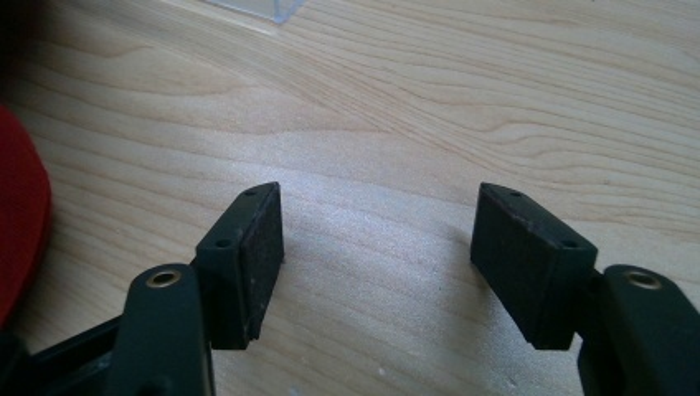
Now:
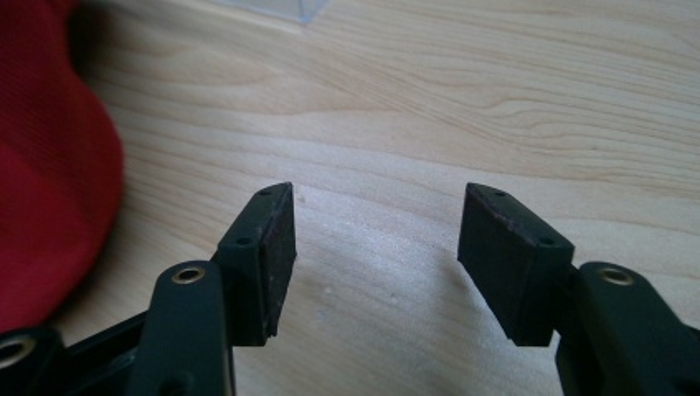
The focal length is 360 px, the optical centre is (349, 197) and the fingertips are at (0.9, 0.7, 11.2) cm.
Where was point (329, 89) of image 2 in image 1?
[308, 104]
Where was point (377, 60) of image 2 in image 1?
[363, 70]
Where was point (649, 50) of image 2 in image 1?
[660, 69]
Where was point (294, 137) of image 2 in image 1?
[266, 163]
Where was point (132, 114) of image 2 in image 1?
[72, 128]
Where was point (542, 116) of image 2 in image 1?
[548, 143]
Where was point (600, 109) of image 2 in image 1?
[611, 137]
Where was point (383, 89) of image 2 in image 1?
[371, 106]
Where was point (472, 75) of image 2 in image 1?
[471, 91]
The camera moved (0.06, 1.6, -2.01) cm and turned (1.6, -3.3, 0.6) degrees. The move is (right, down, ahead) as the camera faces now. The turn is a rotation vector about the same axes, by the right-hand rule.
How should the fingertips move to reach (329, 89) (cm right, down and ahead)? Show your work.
Match in image 1: (308, 104)
Lens distortion: small
Corrected for the turn = (308, 104) rotated by (-1.6, 3.3, -0.6) degrees = (328, 115)
Disparity in y = 115 - 89 = 26 px
Pixels from centre = 115 - 197 = -82 px
Depth = (focal length × move down - pixels from centre × move ahead) / disparity = (360 × 1.6 - (-82) × (-2.01)) / 26 = (576 - 164.82) / 26 = 411.18 / 26 = 15.8 cm
Right of the camera = (x - centre x) × depth / focal length = (329 - 349) × 15.8 / 360 = -0.9 cm
Down from the camera = (y - centre y) × depth / focal length = (89 - 197) × 15.8 / 360 = -4.7 cm
Offset = (right, down, depth) - fingertips = (-0.9, -4.7, 15.8) - (0.9, 0.7, 11.2) = (-1.8, -5.4, 4.6) cm
Between the fingers? no
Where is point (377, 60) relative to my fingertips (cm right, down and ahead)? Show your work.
Match in image 1: (363, 70)
Lens distortion: small
Corrected for the turn = (363, 70) rotated by (-1.6, 3.3, -0.6) degrees = (382, 80)
Disparity in y = 80 - 60 = 20 px
Pixels from centre = 80 - 197 = -117 px
Depth = (focal length × move down - pixels from centre × move ahead) / disparity = (360 × 1.6 - (-117) × (-2.01)) / 20 = (576 - 235.17) / 20 = 340.83 / 20 = 17.0 cm
Right of the camera = (x - centre x) × depth / focal length = (377 - 349) × 17.0 / 360 = 1.3 cm
Down from the camera = (y - centre y) × depth / focal length = (60 - 197) × 17.0 / 360 = -6.5 cm
Offset = (right, down, depth) - fingertips = (1.3, -6.5, 17.0) - (0.9, 0.7, 11.2) = (0.4, -7.2, 5.8) cm
Between the fingers? no
